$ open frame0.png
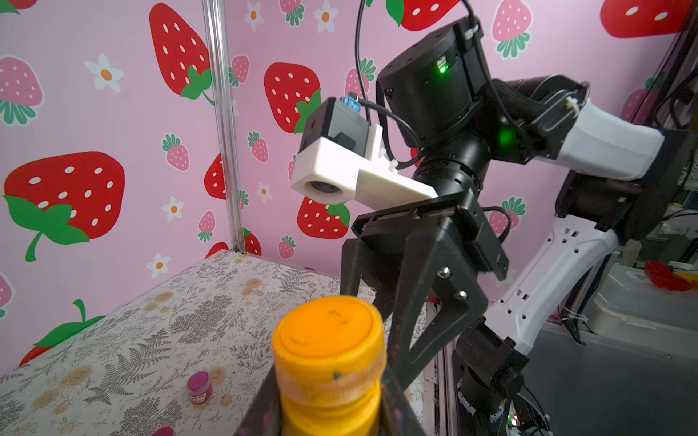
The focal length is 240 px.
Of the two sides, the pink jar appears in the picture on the left.
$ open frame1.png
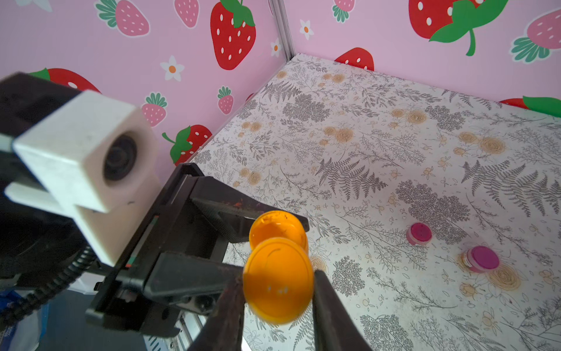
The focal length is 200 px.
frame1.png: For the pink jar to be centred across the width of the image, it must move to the left.
